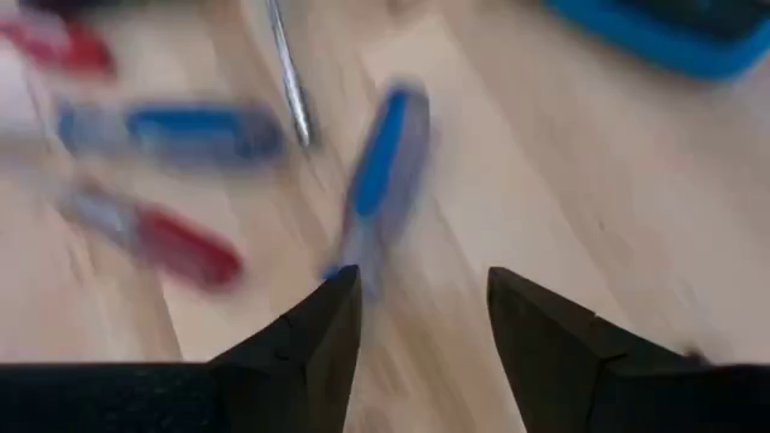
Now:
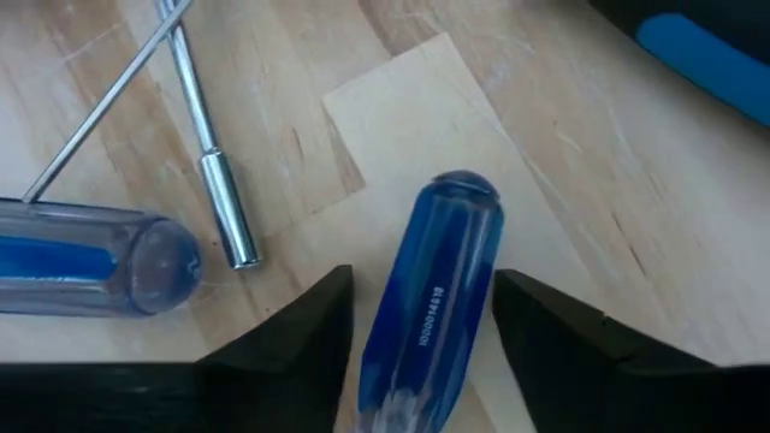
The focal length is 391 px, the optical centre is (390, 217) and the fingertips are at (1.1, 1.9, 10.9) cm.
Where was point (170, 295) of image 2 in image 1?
[263, 149]
